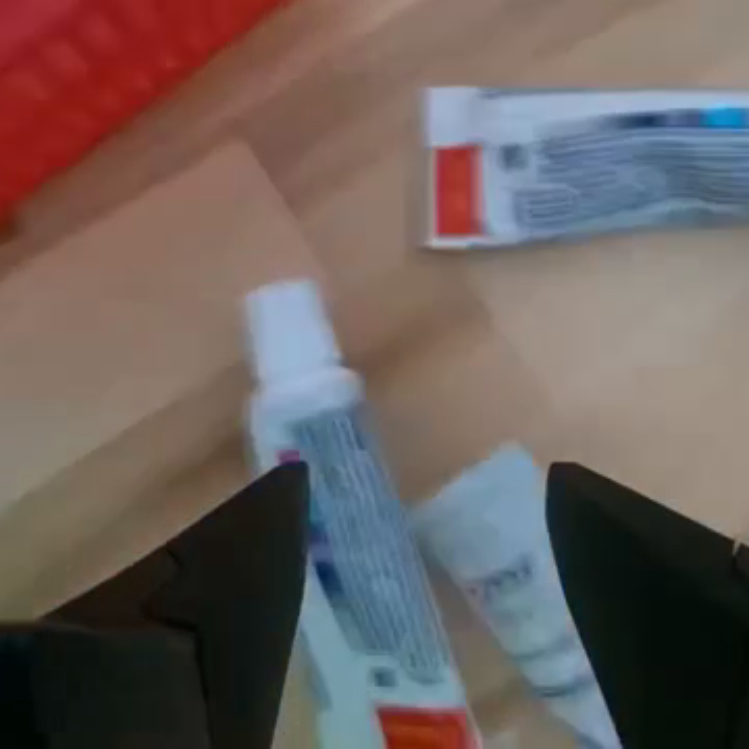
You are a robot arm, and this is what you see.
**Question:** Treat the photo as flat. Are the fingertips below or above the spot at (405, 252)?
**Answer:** below

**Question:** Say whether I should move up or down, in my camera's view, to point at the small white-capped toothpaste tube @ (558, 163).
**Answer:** up

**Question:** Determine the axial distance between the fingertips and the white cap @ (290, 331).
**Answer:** 0.031 m

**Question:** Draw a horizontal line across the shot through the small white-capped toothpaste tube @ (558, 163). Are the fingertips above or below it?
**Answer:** below

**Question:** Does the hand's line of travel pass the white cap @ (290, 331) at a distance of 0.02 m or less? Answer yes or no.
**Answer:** no

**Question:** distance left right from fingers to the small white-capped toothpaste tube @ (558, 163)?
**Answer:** right 0.028 m

